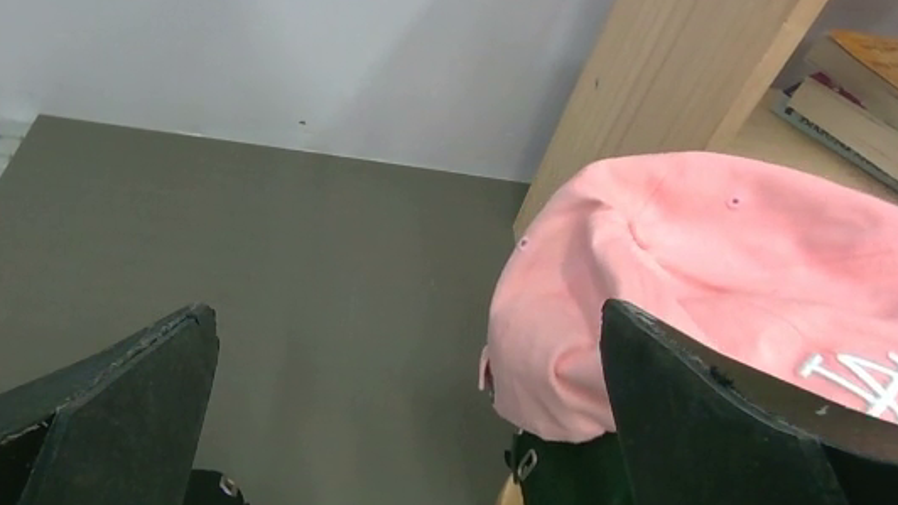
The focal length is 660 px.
Prompt: Is the pink cap located at (792, 272) leftwards compared to the claw? Return a boolean.
Response: False

Prompt: what's the forward distance to the pink cap located at (792, 272) from the fingertips along the gripper's pointing direction
Response: Approx. 96 mm.

